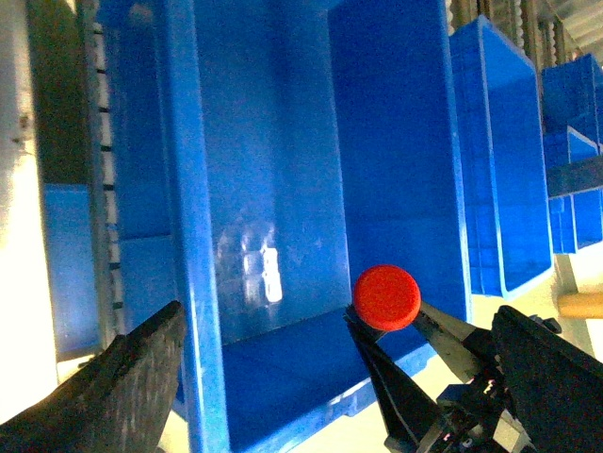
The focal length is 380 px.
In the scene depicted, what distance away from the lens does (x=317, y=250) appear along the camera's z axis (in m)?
0.499

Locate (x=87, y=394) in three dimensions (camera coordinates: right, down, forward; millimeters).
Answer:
(-39, 30, 68)

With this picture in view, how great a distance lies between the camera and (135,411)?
7.4cm

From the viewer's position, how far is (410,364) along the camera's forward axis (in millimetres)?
304

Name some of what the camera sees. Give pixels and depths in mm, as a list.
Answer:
- box (197, 283): 194 mm

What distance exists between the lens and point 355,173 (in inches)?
20.69

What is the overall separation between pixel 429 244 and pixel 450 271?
1.58 inches

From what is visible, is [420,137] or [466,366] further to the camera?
[420,137]

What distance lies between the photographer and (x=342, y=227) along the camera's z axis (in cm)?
53.4

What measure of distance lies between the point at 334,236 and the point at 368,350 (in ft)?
0.919

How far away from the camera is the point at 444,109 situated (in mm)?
431

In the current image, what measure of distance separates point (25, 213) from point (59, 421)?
22.8 centimetres

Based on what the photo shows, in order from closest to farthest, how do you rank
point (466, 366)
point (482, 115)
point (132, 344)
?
point (132, 344)
point (466, 366)
point (482, 115)

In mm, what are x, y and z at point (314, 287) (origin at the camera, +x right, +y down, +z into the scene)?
(18, 72, 490)

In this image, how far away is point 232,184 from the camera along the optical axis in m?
0.425

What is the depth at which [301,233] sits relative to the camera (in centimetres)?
48.4

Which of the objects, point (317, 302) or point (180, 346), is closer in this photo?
point (180, 346)
